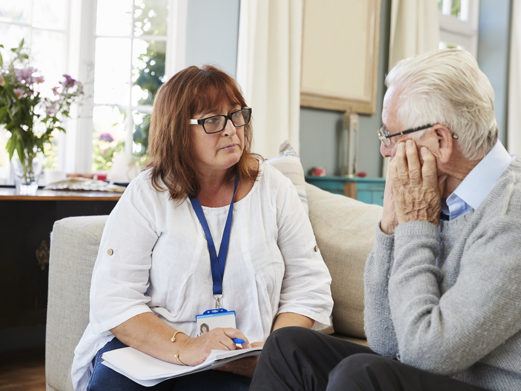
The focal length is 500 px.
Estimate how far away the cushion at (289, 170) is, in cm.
192.8
